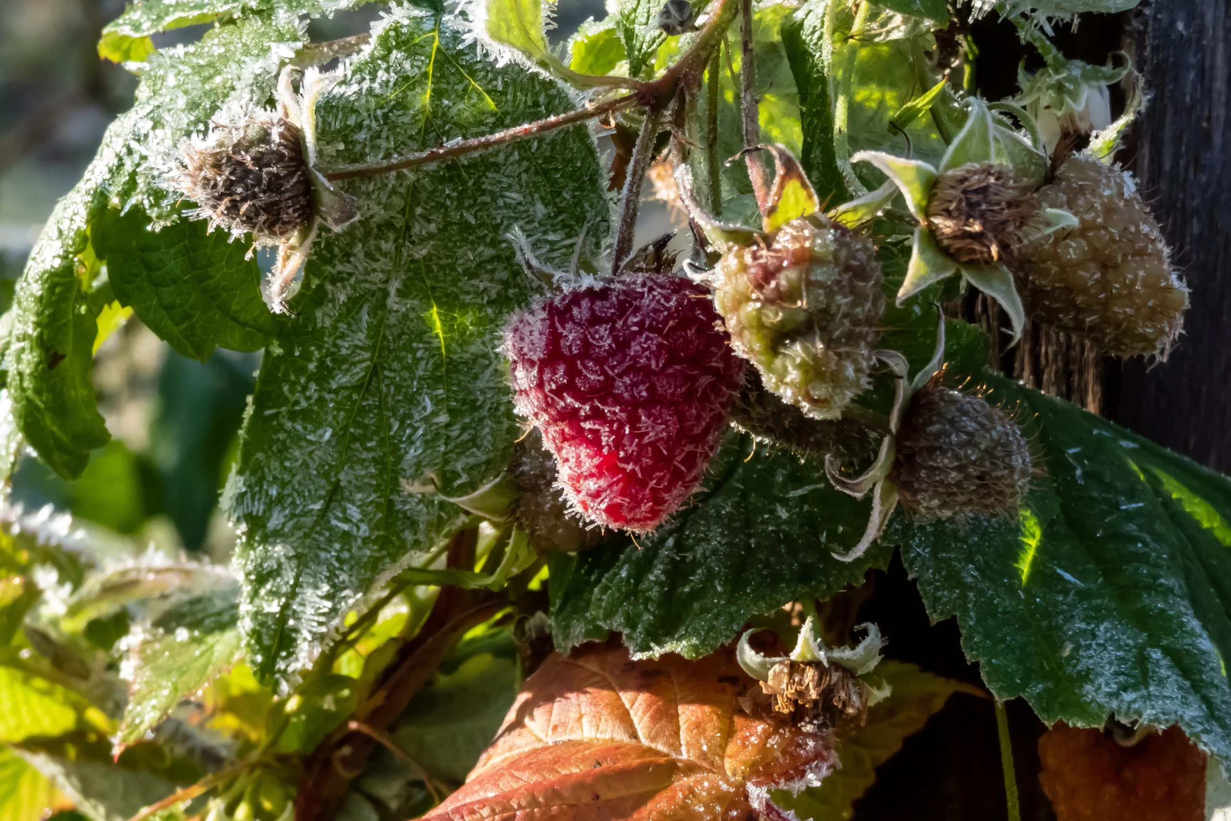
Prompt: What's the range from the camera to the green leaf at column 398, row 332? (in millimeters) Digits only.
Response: 132

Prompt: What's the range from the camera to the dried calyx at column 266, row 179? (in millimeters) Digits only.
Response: 112

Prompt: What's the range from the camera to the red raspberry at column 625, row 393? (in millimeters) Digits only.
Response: 111

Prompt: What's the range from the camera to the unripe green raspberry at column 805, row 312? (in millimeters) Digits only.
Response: 97

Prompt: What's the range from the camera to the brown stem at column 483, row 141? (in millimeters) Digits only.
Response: 118

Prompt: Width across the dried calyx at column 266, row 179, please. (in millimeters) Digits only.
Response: 15

